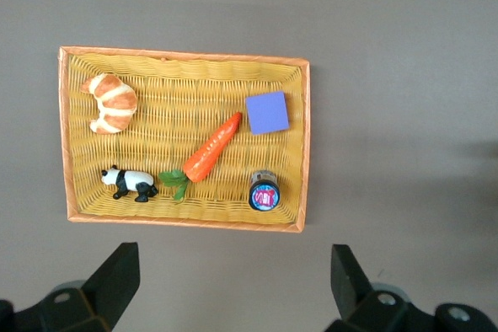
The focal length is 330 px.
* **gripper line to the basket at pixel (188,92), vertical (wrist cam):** up by 0.110 m
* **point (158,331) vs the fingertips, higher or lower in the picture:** lower
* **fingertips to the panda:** 0.443 m
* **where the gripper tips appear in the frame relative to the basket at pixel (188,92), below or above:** below
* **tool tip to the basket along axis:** 0.419 m
